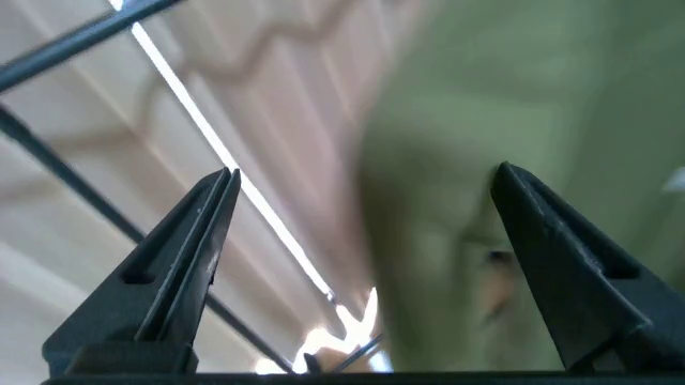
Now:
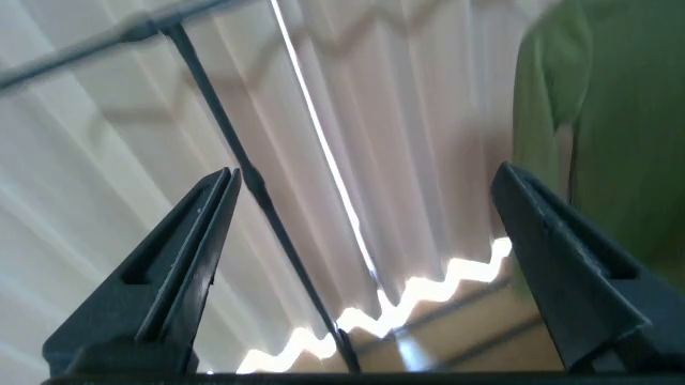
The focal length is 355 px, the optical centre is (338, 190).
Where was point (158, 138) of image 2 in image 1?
[33, 214]
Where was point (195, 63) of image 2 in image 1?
[31, 141]
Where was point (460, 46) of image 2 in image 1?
[377, 50]
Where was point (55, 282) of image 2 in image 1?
out of view
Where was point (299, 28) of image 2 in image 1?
[181, 64]
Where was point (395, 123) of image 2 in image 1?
[321, 143]
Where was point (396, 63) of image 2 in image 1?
[308, 80]
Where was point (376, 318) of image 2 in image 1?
[342, 337]
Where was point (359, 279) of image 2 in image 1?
[315, 304]
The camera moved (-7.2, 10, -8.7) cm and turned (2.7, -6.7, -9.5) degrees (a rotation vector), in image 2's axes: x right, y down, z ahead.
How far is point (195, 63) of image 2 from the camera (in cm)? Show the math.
In image 1: (31, 141)
Lens distortion: small
Corrected for the turn = (31, 141) rotated by (-2.7, 6.7, 9.5) degrees = (108, 119)
Shift in x = 108 - 195 = -87 px
Pixels from centre = 108 - 338 = -230 px
Depth = (focal length × move right - pixels from centre × move ahead) / shift = (355 × (-7.2) - (-230) × (-8.7)) / (-87) = (-2556 - 2001) / (-87) = -4557 / (-87) = 52.4 cm
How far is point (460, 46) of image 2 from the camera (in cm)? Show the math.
In image 1: (377, 50)
Lens distortion: small
Corrected for the turn = (377, 50) rotated by (-2.7, 6.7, 9.5) degrees = (440, 78)
Shift in y = 78 - 46 = 32 px
Pixels from centre = 78 - 190 = -112 px
Depth = (focal length × move down - pixels from centre × move ahead) / shift = (355 × 10 - (-112) × (-8.7)) / 32 = (3550 - 974.4) / 32 = 2575.6 / 32 = 80.5 cm
